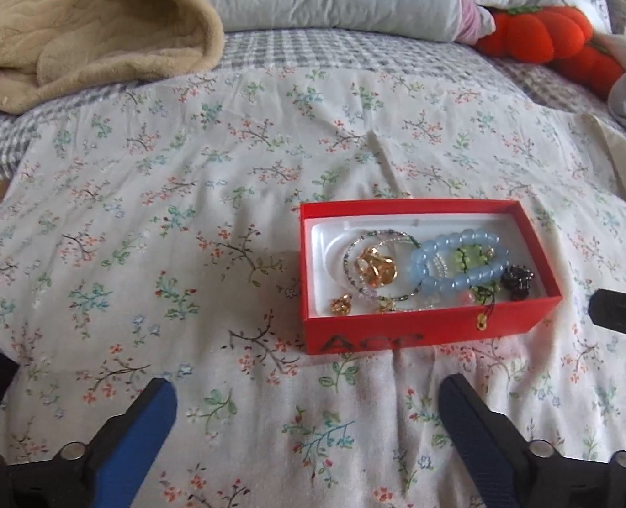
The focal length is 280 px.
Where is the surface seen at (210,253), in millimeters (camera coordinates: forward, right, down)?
(276, -87, -1)

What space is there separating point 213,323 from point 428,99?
0.40 meters

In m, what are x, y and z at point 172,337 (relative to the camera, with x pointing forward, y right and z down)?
(0.226, -0.104, 0.060)

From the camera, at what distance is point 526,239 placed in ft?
0.74

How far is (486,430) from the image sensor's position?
0.07 metres

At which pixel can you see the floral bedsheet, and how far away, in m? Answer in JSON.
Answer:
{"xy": [198, 254], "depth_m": 0.274}

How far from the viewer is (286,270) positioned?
268mm

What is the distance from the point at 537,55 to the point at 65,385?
1.00 m

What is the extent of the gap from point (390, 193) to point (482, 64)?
508 mm

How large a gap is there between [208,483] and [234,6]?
77.1cm

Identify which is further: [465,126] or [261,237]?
[465,126]

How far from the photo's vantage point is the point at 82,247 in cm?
27.7

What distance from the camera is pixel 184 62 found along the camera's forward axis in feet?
1.35

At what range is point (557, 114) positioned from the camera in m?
0.42

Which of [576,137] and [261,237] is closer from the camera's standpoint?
[261,237]

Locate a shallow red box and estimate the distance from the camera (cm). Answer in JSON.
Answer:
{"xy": [427, 327], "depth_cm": 19.8}

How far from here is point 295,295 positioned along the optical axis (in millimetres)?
257

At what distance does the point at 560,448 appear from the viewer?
0.16 metres

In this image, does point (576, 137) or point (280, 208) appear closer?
point (280, 208)

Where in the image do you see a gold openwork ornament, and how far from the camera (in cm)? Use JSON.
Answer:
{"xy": [377, 269], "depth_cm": 22.1}

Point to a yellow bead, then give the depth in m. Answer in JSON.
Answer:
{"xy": [482, 322], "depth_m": 0.183}

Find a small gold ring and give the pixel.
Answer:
[341, 305]
